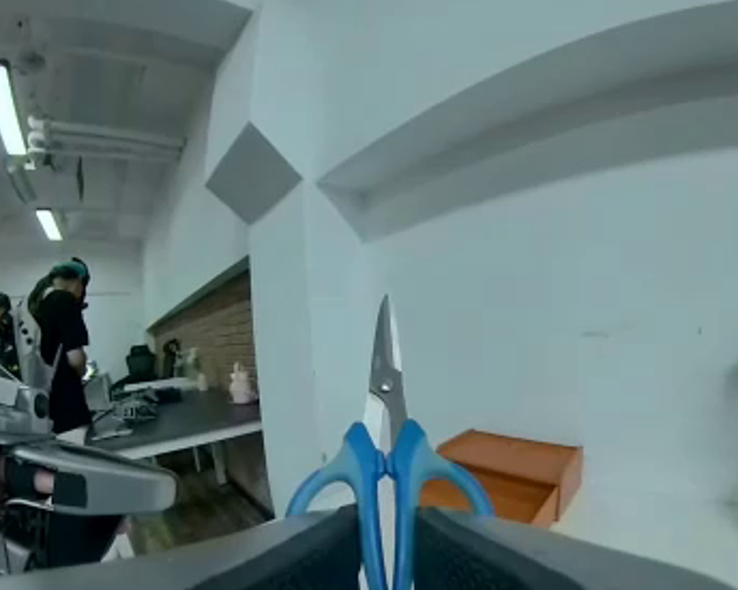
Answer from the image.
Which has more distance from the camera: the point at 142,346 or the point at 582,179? The point at 142,346 is deeper.
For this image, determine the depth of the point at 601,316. Approximately 0.507 meters.
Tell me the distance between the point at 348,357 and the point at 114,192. approx 4.942 meters
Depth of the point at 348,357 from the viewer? That's 0.900 meters.
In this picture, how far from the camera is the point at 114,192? Looks like 3.925 meters.
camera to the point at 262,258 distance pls I'd say 1.092 meters.
